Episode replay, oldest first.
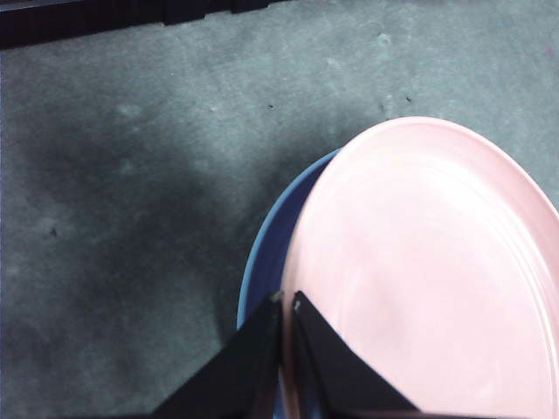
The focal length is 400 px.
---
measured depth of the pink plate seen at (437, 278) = 0.171 metres.
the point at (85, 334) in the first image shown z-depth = 0.167 metres.
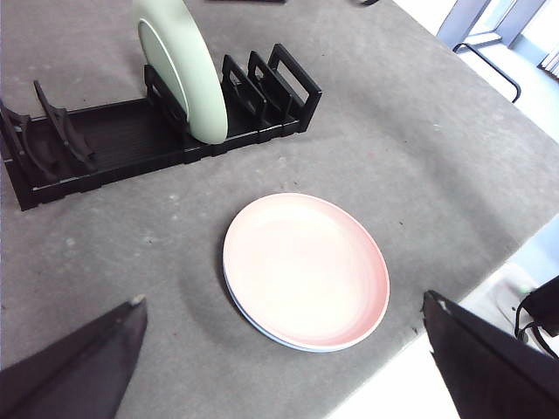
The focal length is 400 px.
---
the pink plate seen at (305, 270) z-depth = 0.486 metres.
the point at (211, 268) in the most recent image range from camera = 0.454 metres.
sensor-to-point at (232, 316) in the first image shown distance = 0.187 metres.
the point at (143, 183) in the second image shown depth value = 0.493 metres.
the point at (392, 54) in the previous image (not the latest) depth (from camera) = 0.269 metres.
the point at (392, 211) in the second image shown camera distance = 0.591 metres.
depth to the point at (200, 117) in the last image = 0.448 metres.
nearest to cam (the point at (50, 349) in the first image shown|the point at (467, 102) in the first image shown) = The point at (50, 349) in the first image shown.
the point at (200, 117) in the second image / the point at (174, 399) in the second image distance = 0.290 metres.
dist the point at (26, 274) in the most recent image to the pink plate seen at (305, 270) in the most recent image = 0.295 metres.
